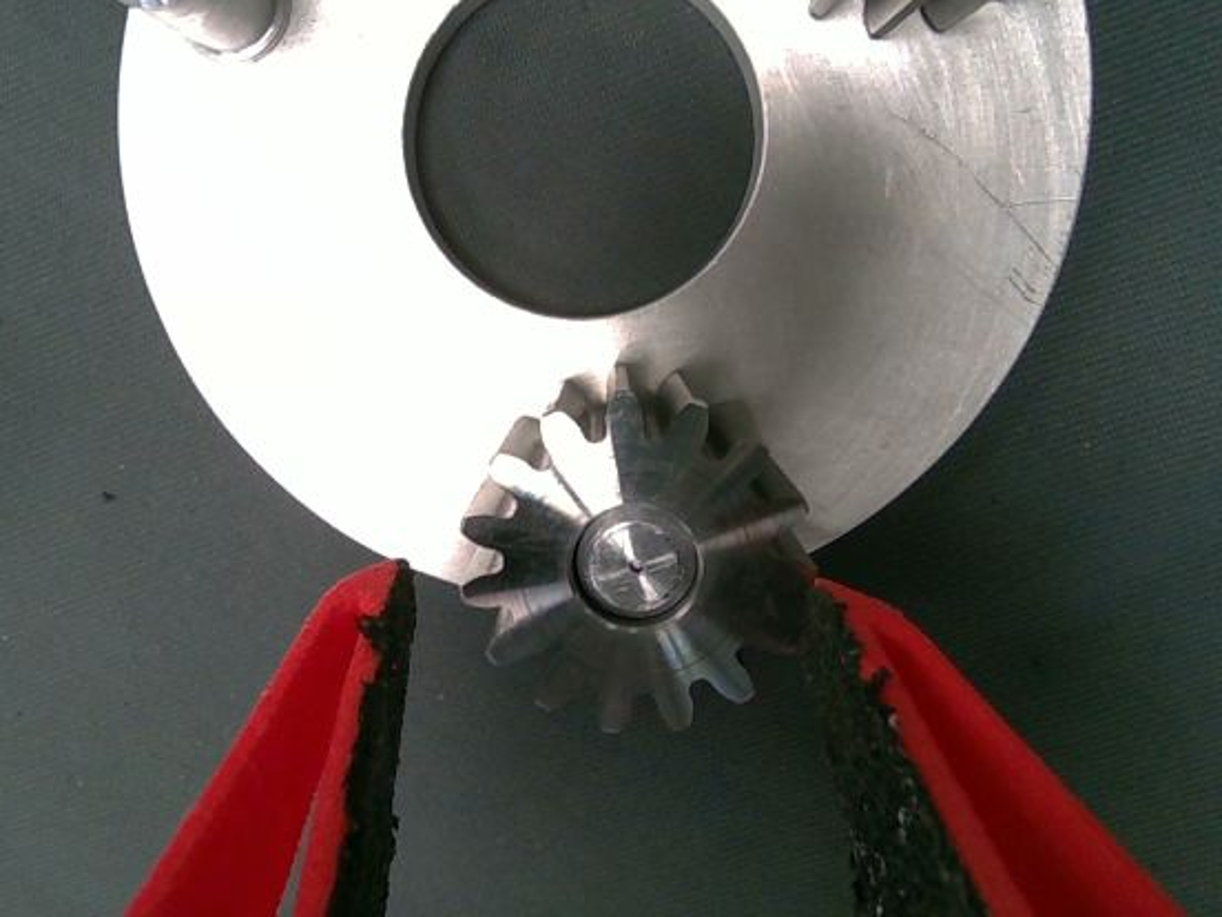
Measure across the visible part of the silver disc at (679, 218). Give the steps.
True span ≈ 13.2 cm
Edges: (131, 218), (1072, 218)
Apparent span = 1072 − 131 = 941 px
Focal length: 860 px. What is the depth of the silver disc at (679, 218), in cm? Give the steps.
Depth = focal length × true span / apparent span = 860 × 13.2 / 941 = 12.1 cm
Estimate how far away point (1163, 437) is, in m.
0.12
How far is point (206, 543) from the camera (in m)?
0.14
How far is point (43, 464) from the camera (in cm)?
14.0
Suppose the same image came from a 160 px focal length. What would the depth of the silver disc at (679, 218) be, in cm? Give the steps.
Depth = focal length × true span / apparent span = 160 × 13.2 / 941 = 2.2 cm
